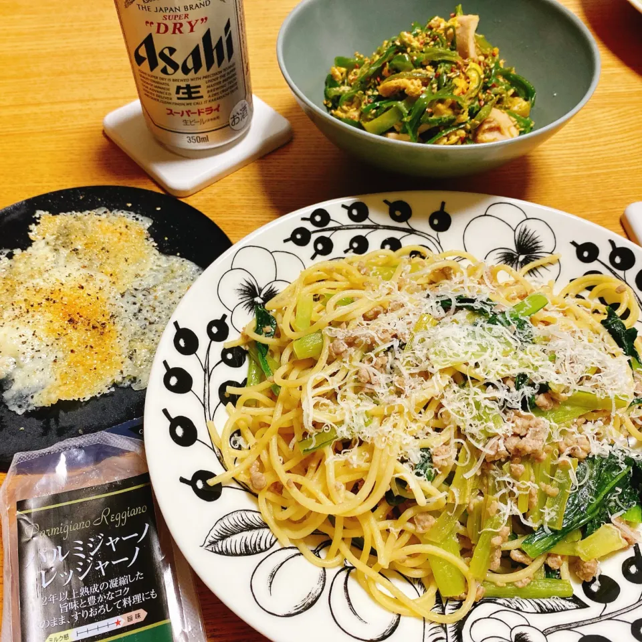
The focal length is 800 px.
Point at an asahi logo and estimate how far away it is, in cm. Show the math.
Location: (191, 59)
Opposite edges: (135, 60), (233, 49)
Span in pixels = √((233 - 135)² + (60 - 49)²) = 99 px
Real span ≈ 5.1 cm
Depth = focal length · real span / span in pixels = 800 · 5.1 / 99 = 41.2 cm
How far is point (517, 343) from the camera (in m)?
0.339
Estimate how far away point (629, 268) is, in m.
0.389
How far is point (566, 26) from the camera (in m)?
0.450
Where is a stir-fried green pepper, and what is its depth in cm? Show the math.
Location: (431, 89)
Opposite edges: (326, 81), (535, 95)
Span in pixels = √((535 - 326)² + (95 - 81)²) = 209 px
Real span ≈ 11.3 cm
Depth = focal length · real span / span in pixels = 800 · 11.3 / 209 = 43.3 cm
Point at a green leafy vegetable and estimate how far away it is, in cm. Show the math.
Location: (587, 499)
Opposite edges: (529, 555), (632, 463)
Span in pixels = √((632 - 529)² + (555 - 463)²) = 138 px
Real span ≈ 5.8 cm
Depth = focal length · real span / span in pixels = 800 · 5.8 / 138 = 33.6 cm
